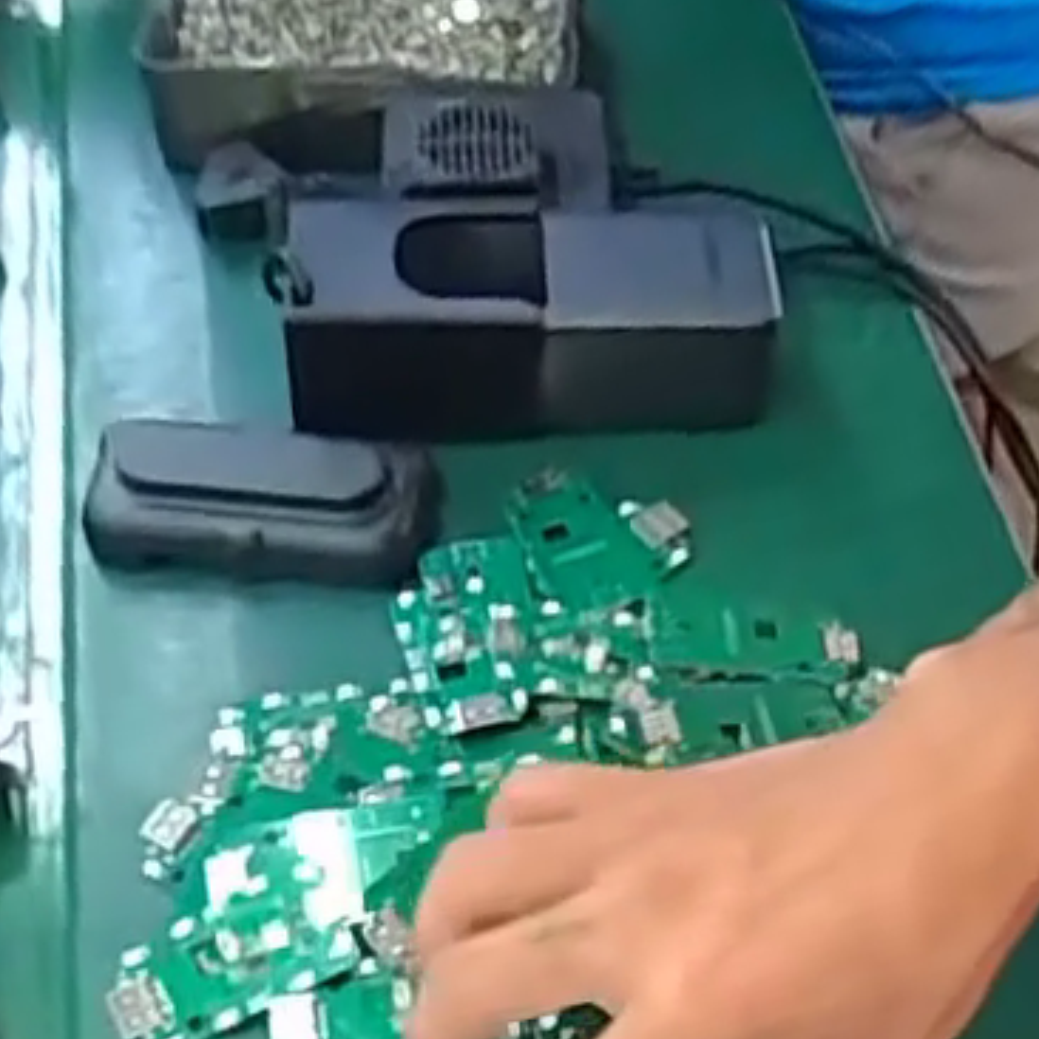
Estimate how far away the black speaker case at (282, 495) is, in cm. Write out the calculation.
Edges: (84, 497), (437, 517)
Physical size ≈ 11.0 cm
Size in the image = √((437 − 84)² + (517 − 497)²) = 354 px
Focal length ≈ 1640 px
Distance = focal length × physical size / size in the image = 1640 × 11.0 / 354 = 51.0 cm
